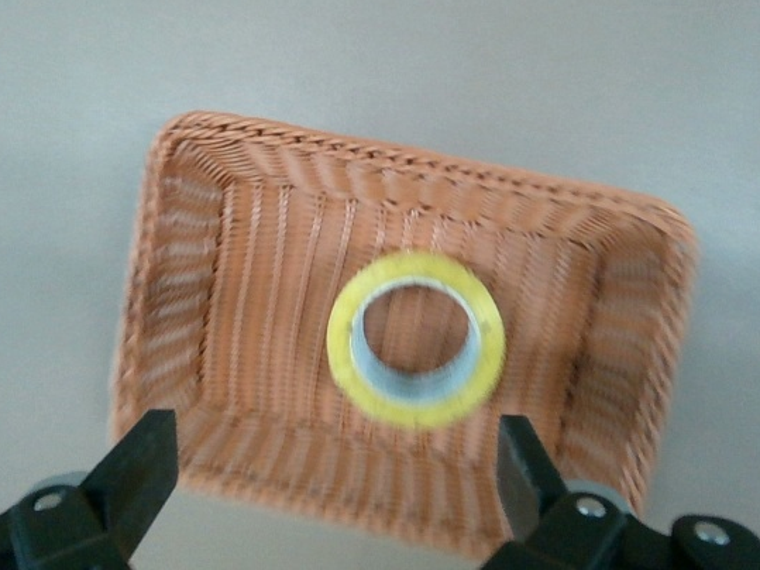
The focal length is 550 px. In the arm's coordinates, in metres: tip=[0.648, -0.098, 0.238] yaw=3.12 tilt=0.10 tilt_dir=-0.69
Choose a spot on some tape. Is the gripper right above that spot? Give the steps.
Tape: pixel (415, 339)
Going straight down, the gripper lands at: (383, 312)
Error right in the picture ≈ 0.022 m
Error up in the picture ≈ -0.021 m
Picture right, in the arm's axes = (cos(yaw), sin(yaw)) = (cos(3.12), sin(3.12)) = (-1.000, 0.022)
Picture up, in the arm's axes = (-sin(yaw), cos(yaw)) = (-0.022, -1.000)
Move = error right × picture right + error up × picture up = 0.022 × (-1.000, 0.022) + (-0.021) × (-0.022, -1.000) = (-0.022, 0.021) m
Goal = tip + move = (0.648, -0.098) + (-0.022, 0.021) = (0.626, -0.077) m
Length of the move = √((-0.022)² + 0.021²) = 0.030 m
Lined up (within 0.02 m)? 0.030 ≥ 0.02, so no
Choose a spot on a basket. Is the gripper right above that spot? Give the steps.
Basket: pixel (198, 315)
Going straight down, the gripper lands at: (383, 312)
Error right in the picture ≈ -0.136 m
Error up in the picture ≈ 0.001 m
Picture right, in the arm's axes = (cos(yaw), sin(yaw)) = (cos(3.12), sin(3.12)) = (-1.000, 0.022)
Picture up, in the arm's axes = (-sin(yaw), cos(yaw)) = (-0.022, -1.000)
Move = error right × picture right + error up × picture up = -0.136 × (-1.000, 0.022) + 0.001 × (-0.022, -1.000) = (0.136, -0.004) m
Goal = tip + move = (0.648, -0.098) + (0.136, -0.004) = (0.784, -0.102) m
Length of the move = √(0.136² + (-0.004)²) = 0.136 m
Lined up (within 0.02 m)? 0.136 ≥ 0.02, so no
